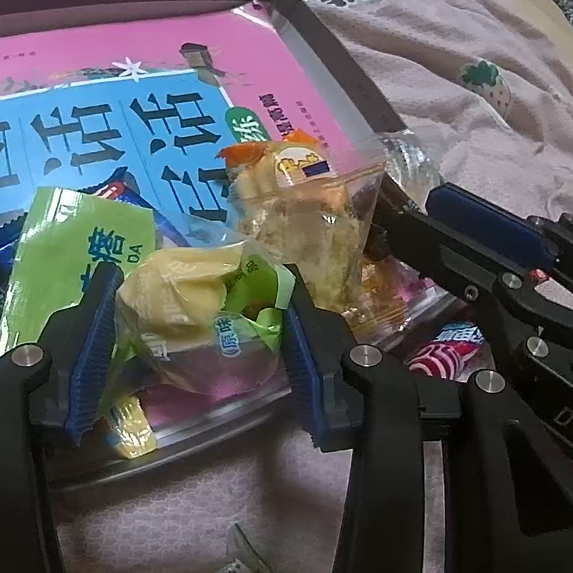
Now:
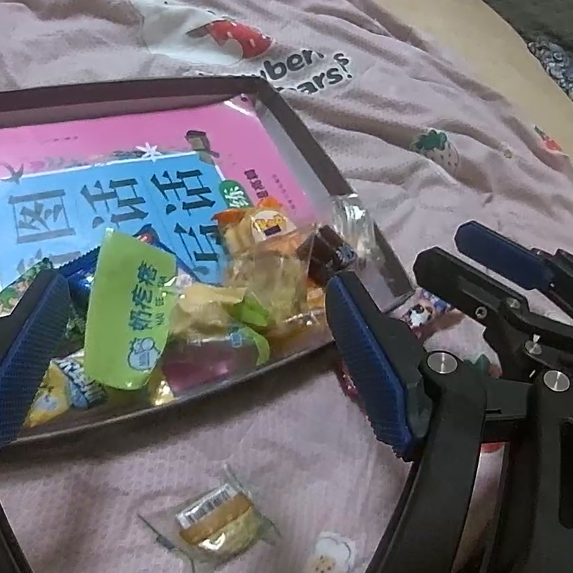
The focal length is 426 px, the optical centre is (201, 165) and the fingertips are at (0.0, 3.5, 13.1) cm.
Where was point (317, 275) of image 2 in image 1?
[371, 247]
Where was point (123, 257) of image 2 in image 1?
[68, 223]
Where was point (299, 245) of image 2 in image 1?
[351, 198]
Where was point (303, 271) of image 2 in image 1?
[360, 238]
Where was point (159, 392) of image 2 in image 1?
[129, 433]
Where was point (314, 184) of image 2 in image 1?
[353, 116]
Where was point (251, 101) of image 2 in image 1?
[266, 10]
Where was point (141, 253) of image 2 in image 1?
[96, 215]
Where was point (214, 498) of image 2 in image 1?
out of view
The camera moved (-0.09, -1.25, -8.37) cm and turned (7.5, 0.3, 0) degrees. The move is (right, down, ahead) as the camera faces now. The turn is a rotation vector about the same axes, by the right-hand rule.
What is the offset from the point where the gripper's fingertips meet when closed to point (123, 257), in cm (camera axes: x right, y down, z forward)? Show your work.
Match in image 1: (68, 223)
Lens distortion: small
With the camera's turn undone = (68, 223) rotated by (-7.5, -0.3, 0) degrees = (62, 281)
Shift in x = 62 - 123 = -61 px
Pixels from centre = 62 - 201 = -139 px
Depth = (focal length * move right - pixels from centre * move ahead) / shift = (426 * (-0.09) - (-139) * (-8.37)) / (-61) = (-38.34 - 1163.43) / (-61) = -1201.77 / (-61) = 19.7 cm
Right of the camera ~ -3.7 cm
Down from the camera ~ 4.4 cm
From the fingertips = (right, down, depth) - fingertips = (-3.7, 4.4, 19.7) - (0.0, 3.5, 13.1) = (-3.7, 0.9, 6.6) cm
Between the fingers? no
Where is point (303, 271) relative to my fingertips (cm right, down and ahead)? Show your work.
Match in image 1: (360, 238)
Lens distortion: small
With the camera's turn undone = (360, 238) rotated by (-7.5, -0.3, 0) degrees = (362, 297)
Shift in x = 362 - 303 = 59 px
Pixels from centre = 362 - 201 = 161 px
Depth = (focal length * move right - pixels from centre * move ahead) / shift = (426 * (-0.09) - 161 * (-8.37)) / 59 = (-38.34 - (-1347.57)) / 59 = 1309.23 / 59 = 22.2 cm
Right of the camera ~ 5.5 cm
Down from the camera ~ 5.8 cm
From the fingertips = (right, down, depth) - fingertips = (5.5, 5.8, 22.2) - (0.0, 3.5, 13.1) = (5.5, 2.3, 9.1) cm
Between the fingers? no
